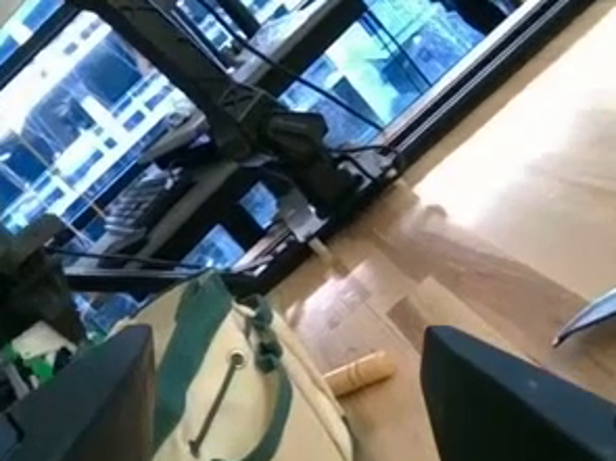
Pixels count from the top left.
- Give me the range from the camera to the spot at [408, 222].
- 62.7 cm
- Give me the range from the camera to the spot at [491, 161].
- 60.7 cm
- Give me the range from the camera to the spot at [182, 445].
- 28.6 cm
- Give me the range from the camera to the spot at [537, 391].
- 8.4 cm
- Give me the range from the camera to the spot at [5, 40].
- 295.2 cm
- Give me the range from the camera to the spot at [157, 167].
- 141.1 cm
